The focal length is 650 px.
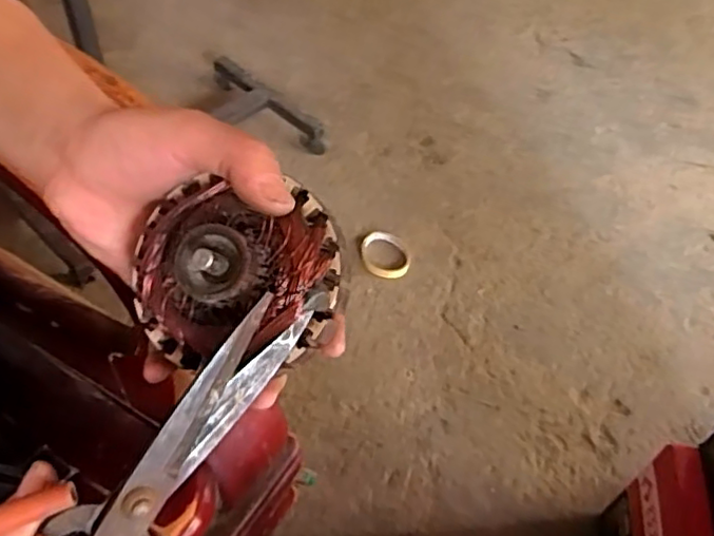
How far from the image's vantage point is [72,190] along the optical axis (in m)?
0.290

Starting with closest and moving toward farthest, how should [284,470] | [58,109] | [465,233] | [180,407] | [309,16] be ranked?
1. [180,407]
2. [58,109]
3. [284,470]
4. [465,233]
5. [309,16]

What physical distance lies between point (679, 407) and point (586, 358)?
13.6 cm

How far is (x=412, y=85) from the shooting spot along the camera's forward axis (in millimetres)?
1370

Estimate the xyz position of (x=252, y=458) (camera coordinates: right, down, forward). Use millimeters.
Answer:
(-86, 157, 540)

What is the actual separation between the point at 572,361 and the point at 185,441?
2.588 ft

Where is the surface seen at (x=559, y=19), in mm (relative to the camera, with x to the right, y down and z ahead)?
(489, -599, 1557)

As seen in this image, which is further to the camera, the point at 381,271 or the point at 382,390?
the point at 381,271

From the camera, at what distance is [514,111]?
133.0 centimetres

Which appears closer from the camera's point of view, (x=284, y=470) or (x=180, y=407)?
(x=180, y=407)

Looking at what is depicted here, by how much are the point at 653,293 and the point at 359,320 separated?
1.547ft

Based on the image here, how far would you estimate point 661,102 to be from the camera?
1.376 m

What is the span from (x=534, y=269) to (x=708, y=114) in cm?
64.4

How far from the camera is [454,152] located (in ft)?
4.023

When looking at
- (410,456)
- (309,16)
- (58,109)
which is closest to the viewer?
(58,109)

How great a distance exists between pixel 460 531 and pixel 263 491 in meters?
0.276

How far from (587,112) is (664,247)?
37.6cm

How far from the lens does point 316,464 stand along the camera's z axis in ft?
2.674

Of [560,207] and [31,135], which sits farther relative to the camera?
[560,207]

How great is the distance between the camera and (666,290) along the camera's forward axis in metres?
1.031

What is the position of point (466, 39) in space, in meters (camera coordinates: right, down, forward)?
(0.255, -0.530, 1.499)

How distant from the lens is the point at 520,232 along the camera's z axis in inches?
43.19

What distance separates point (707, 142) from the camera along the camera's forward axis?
1.299 meters
